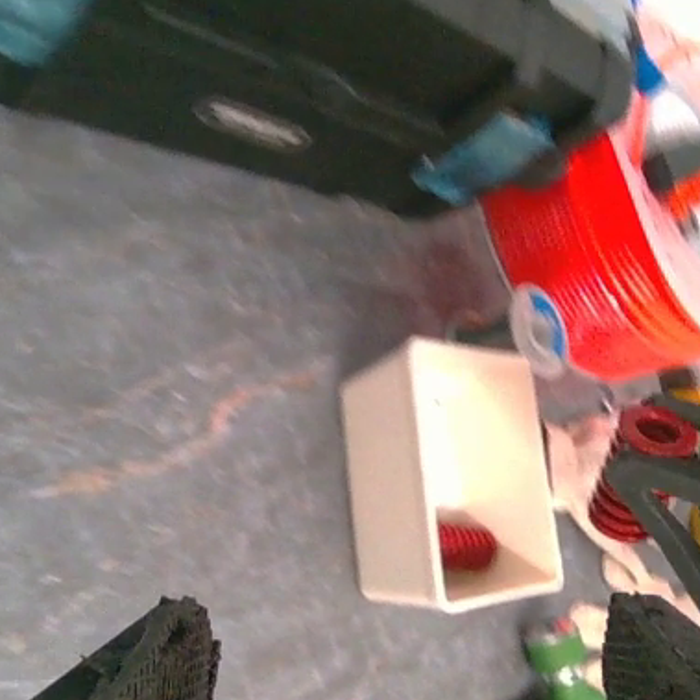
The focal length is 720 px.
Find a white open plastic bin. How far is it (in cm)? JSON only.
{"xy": [422, 427], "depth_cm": 38.6}
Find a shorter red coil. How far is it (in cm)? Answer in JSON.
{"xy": [462, 545], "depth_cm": 45.1}
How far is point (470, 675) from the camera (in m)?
0.466
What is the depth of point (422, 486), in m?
0.382
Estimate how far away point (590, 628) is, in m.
0.565
